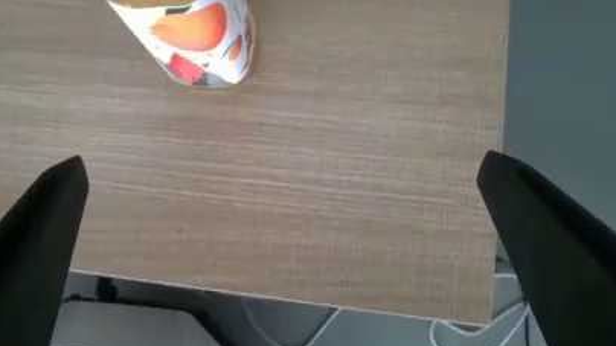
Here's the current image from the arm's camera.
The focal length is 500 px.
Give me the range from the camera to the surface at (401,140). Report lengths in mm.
363

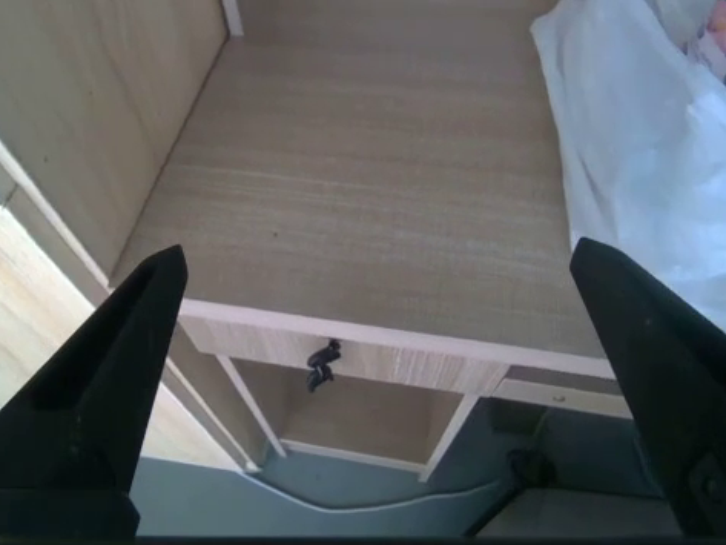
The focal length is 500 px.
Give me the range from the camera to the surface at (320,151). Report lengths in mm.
445

